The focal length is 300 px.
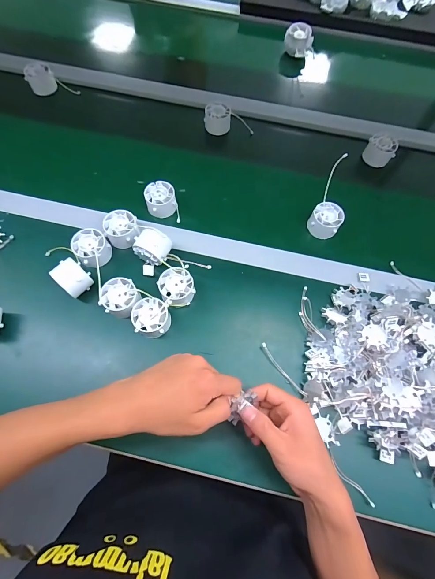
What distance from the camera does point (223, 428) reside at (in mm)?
365

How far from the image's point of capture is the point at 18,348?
424 mm

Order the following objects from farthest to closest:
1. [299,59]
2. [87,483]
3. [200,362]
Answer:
[299,59] > [87,483] > [200,362]

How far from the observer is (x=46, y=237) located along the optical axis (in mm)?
480

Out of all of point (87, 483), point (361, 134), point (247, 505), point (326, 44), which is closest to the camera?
point (247, 505)

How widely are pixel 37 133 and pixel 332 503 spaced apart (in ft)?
2.922

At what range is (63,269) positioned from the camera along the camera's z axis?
0.409m

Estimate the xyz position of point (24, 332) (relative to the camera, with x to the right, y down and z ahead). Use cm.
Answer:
(-28.4, 6.4, 43.3)

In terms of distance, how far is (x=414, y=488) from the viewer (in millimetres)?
365

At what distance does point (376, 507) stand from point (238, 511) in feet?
0.562

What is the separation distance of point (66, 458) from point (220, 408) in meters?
0.327

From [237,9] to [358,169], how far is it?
0.524 meters

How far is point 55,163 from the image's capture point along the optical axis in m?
0.701

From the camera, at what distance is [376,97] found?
0.810m

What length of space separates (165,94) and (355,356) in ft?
2.116

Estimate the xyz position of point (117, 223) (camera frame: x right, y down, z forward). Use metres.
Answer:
(-0.155, -0.102, 0.455)

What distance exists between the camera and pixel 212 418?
28.9 centimetres

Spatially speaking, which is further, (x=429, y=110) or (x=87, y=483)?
(x=429, y=110)

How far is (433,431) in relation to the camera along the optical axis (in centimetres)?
35.5

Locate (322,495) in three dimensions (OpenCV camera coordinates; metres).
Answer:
(0.104, 0.204, 0.293)

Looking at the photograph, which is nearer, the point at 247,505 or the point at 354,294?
the point at 247,505

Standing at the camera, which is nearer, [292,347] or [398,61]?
[292,347]

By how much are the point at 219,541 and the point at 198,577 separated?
0.154 ft
